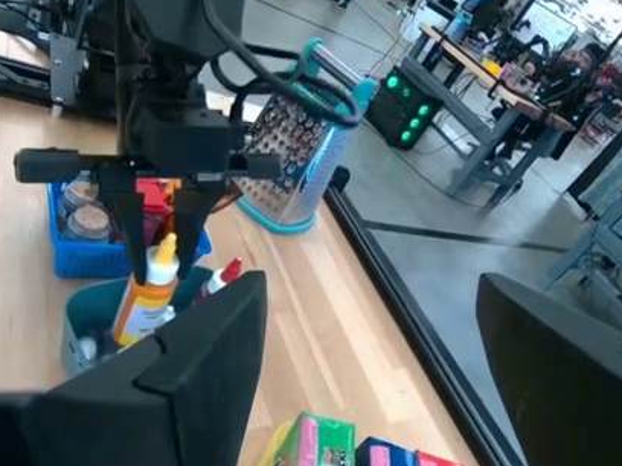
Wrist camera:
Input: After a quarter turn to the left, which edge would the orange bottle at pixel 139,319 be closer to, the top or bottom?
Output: bottom
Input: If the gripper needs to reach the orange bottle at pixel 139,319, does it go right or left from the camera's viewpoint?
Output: left
